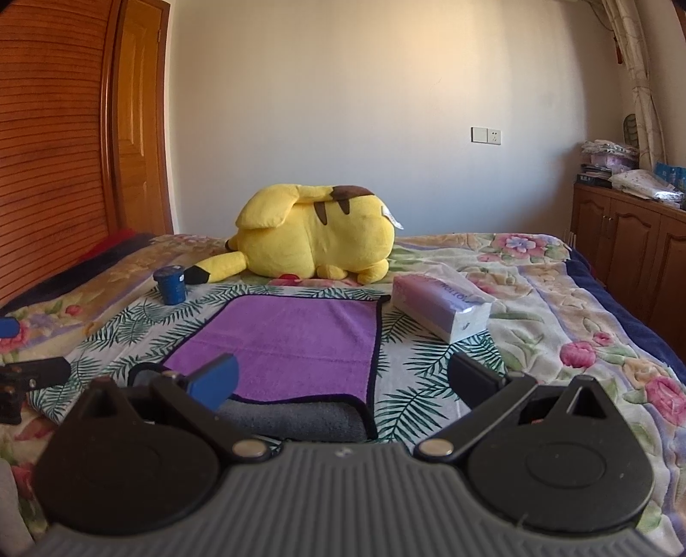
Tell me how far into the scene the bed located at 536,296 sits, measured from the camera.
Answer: 618 millimetres.
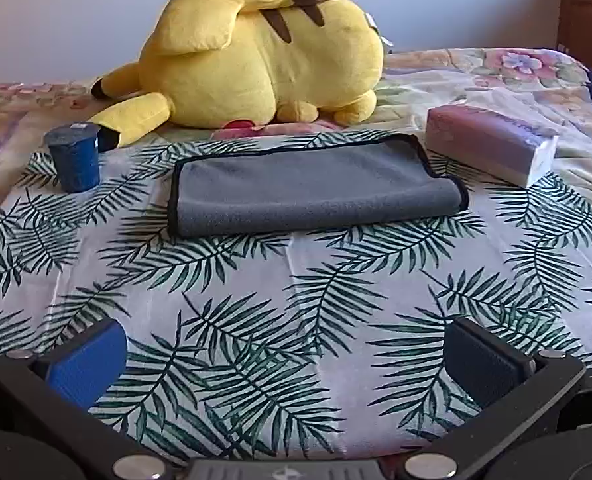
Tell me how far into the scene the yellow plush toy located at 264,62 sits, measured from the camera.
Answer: 715 millimetres.
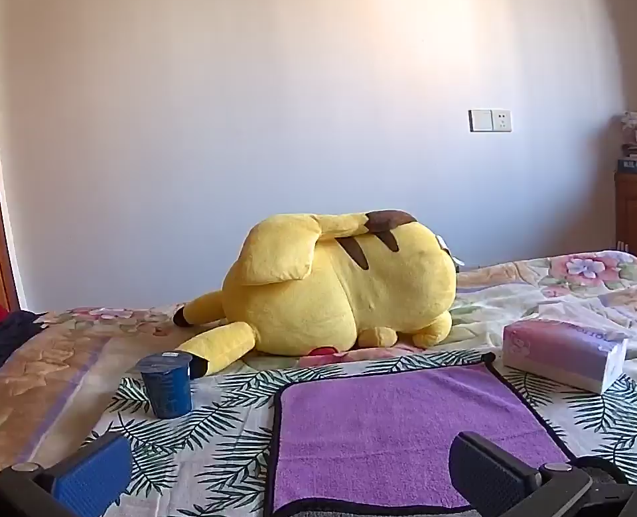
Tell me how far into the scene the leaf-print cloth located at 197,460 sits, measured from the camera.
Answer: 458 millimetres.
